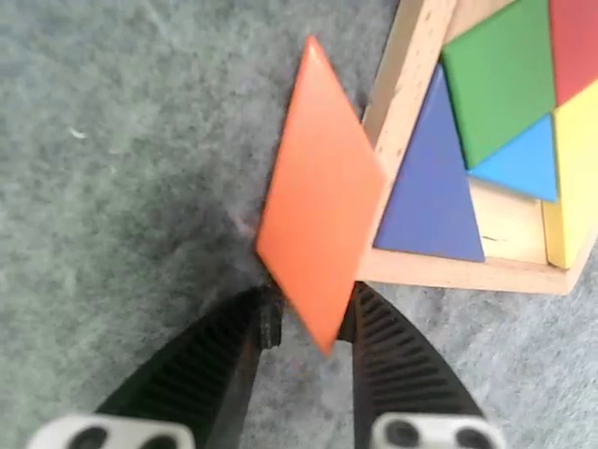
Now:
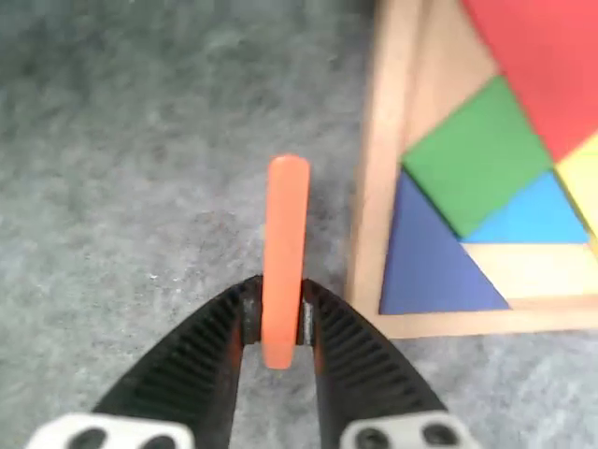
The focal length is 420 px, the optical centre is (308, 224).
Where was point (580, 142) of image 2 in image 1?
[578, 92]
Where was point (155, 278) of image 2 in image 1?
[71, 135]
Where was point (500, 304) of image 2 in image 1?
[477, 254]
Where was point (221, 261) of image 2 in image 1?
[186, 134]
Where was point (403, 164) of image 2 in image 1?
[441, 53]
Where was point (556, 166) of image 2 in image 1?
[555, 110]
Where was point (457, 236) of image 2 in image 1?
[466, 165]
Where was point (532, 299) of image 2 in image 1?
[493, 257]
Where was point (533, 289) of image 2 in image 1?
[496, 247]
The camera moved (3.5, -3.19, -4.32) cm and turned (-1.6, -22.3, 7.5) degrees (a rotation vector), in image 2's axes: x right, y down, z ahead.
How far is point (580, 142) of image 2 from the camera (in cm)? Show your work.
In image 1: (578, 92)
Lens distortion: small
Corrected for the turn = (578, 92) rotated by (1.6, 22.3, -7.5) degrees = (879, -49)
Disparity in x = 879 − 580 = 299 px
Pixels from centre = 879 − 308 = 571 px
Depth = (focal length × move right − pixels from centre × move ahead) ÷ disparity = (420 × 3.5 − 571 × (-4.32)) ÷ 299 = (1470 − (-2466.72)) ÷ 299 = 3936.72 ÷ 299 = 13.2 cm
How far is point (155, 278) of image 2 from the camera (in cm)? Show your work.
In image 1: (71, 135)
Lens distortion: small
Corrected for the turn = (71, 135) rotated by (1.6, 22.3, -7.5) degrees = (246, 153)
Disparity in y = 153 − 278 = -125 px
Pixels from centre = 153 − 224 = -71 px
Depth = (focal length × move down − pixels from centre × move ahead) ÷ disparity = (420 × (-3.19) − (-71) × (-4.32)) ÷ (-125) = (-1339.8 − 306.72) ÷ (-125) = -1646.52 ÷ (-125) = 13.2 cm
